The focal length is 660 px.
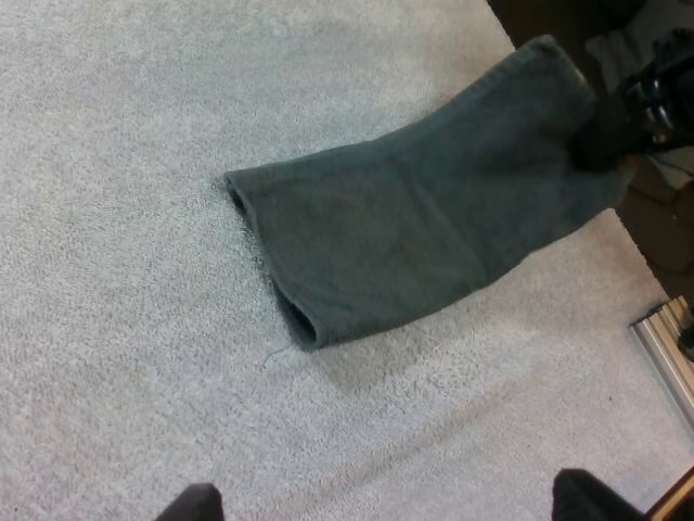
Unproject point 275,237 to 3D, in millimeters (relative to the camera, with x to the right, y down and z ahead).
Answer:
(-49, -20, 377)

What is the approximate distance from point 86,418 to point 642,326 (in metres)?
0.421

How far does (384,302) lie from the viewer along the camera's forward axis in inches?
15.87

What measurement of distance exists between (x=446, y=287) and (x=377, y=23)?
22.3 cm

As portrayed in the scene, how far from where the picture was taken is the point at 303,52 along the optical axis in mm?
452

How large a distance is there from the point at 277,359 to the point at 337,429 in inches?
1.97

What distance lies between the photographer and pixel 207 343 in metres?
0.334

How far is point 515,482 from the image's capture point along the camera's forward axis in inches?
16.21

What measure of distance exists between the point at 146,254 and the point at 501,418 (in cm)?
24.1

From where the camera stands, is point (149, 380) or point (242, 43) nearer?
point (149, 380)

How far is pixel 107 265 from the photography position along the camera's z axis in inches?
12.55

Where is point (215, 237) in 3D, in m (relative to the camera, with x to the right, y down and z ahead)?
(-0.079, -0.019, 0.357)

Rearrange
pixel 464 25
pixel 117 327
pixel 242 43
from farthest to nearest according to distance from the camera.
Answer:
pixel 464 25, pixel 242 43, pixel 117 327

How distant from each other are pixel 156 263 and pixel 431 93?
0.901 ft

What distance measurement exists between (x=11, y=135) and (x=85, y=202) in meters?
0.044

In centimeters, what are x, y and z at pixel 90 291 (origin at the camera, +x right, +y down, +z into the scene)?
(-12.6, 0.9, 31.0)

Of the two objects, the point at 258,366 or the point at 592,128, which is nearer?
the point at 258,366

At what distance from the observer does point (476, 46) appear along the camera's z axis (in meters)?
0.579

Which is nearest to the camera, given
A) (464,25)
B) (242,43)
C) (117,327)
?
(117,327)

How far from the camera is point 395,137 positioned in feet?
1.513

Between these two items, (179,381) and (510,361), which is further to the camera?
(510,361)

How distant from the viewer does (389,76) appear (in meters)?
0.494

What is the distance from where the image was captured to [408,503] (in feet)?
1.197
